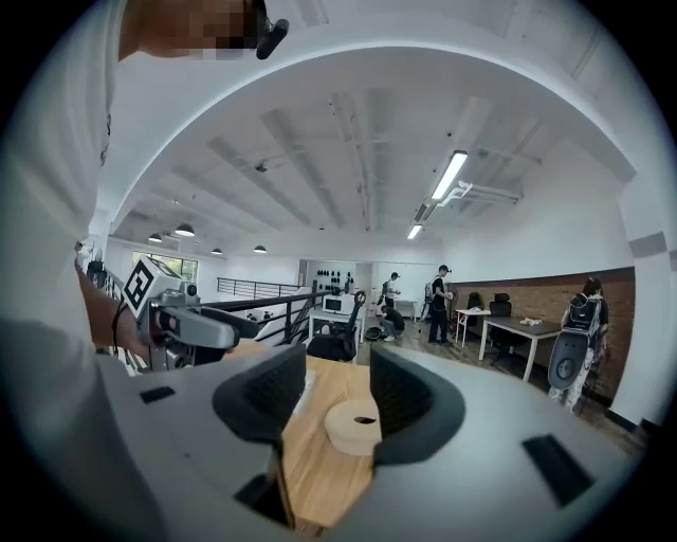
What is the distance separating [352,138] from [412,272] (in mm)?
4815

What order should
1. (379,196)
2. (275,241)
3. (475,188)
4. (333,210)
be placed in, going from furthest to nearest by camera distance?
(275,241)
(333,210)
(379,196)
(475,188)

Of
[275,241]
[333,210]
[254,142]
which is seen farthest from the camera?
[275,241]

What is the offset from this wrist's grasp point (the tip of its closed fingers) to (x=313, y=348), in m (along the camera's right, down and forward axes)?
(-0.275, 0.898, 1.656)

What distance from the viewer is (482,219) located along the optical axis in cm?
285.3

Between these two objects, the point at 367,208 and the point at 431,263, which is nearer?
the point at 367,208

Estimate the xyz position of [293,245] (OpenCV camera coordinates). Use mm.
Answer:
(-1665, -891, 5895)

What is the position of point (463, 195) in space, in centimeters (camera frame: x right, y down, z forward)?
(205.4, -119.1, 206.1)

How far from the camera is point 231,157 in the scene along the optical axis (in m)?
2.54

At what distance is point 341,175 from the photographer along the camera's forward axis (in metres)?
3.26

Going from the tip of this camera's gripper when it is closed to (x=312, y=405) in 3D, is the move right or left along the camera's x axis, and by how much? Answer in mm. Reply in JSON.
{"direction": "left", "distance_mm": 88}

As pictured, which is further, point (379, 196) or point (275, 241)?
point (275, 241)

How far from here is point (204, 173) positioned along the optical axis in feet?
9.45

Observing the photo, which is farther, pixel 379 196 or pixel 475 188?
pixel 379 196

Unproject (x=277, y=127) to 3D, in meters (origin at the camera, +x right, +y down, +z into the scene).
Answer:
(-0.971, -2.294, 2.003)

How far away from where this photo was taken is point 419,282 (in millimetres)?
5436

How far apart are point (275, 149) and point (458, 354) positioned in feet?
16.79

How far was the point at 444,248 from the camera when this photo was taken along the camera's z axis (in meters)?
5.04

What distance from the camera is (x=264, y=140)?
224.9cm

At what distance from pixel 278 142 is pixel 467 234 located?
4.88 meters

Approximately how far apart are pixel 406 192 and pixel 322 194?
2.17 meters

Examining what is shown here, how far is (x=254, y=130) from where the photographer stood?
2007 millimetres

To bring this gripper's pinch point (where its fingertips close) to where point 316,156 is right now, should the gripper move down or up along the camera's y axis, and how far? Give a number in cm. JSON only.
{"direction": "up", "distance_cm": 223.1}

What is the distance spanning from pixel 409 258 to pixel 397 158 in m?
3.82

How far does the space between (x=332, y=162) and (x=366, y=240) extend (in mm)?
3259

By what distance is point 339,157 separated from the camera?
268.8cm

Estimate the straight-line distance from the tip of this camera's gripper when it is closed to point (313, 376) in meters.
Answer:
0.72
